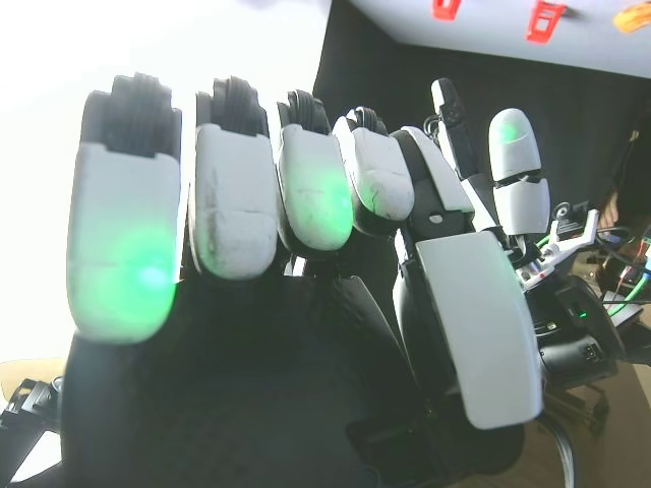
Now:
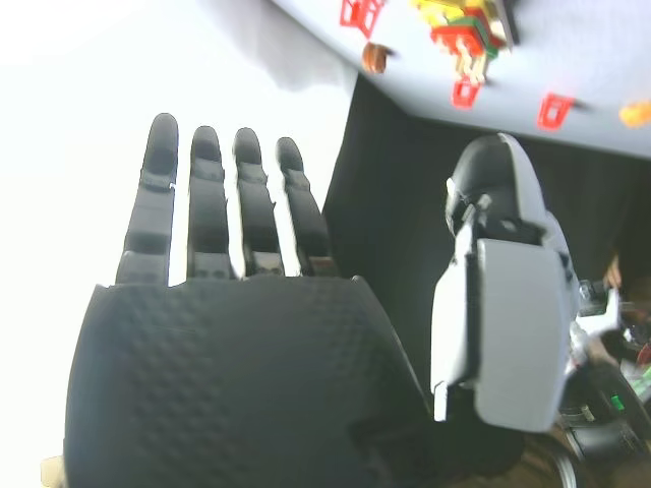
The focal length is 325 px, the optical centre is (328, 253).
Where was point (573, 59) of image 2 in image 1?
out of view
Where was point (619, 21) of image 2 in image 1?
out of view
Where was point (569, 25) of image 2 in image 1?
out of view
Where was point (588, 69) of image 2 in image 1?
out of view
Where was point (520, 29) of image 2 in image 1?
out of view
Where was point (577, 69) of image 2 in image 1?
out of view
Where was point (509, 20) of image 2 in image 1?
out of view
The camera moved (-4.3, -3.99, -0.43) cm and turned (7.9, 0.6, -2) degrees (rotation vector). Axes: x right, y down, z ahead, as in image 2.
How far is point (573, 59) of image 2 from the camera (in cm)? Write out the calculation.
In image 1: out of view, so can't triangulate
Depth by eye ~ 35.9 cm
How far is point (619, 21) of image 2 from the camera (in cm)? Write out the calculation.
In image 1: out of view, so can't triangulate
Depth by eye ~ 27.4 cm
